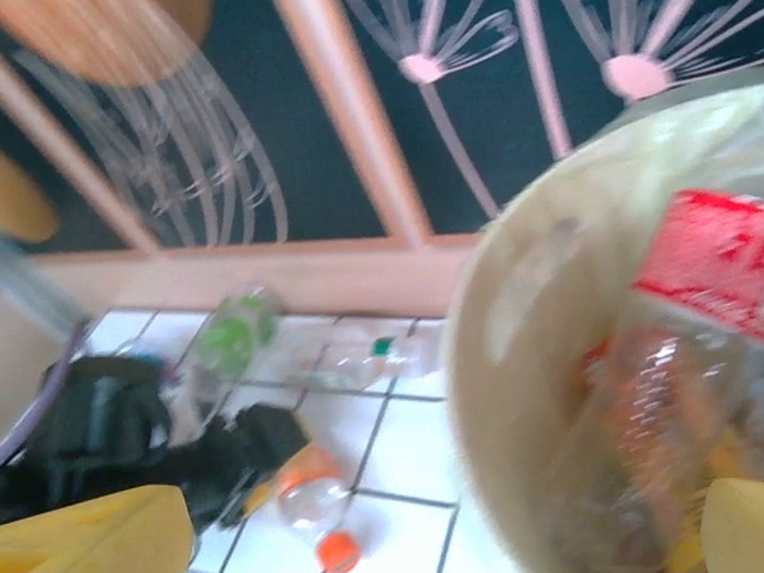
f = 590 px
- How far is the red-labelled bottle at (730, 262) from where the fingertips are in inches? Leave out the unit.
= 6.8
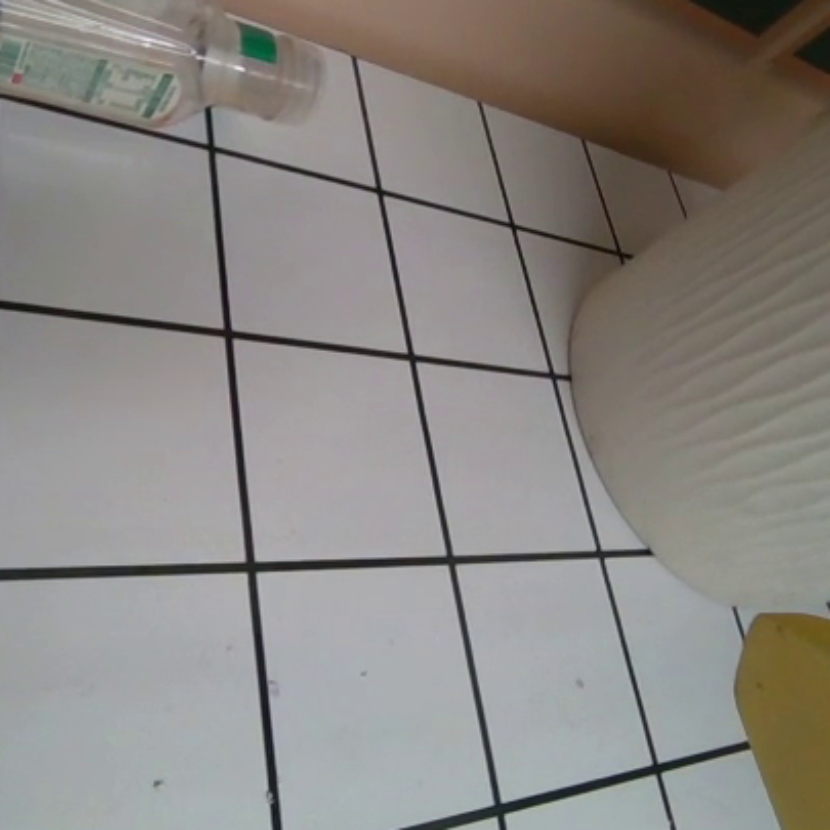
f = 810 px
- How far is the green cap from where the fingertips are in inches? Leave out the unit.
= 12.7
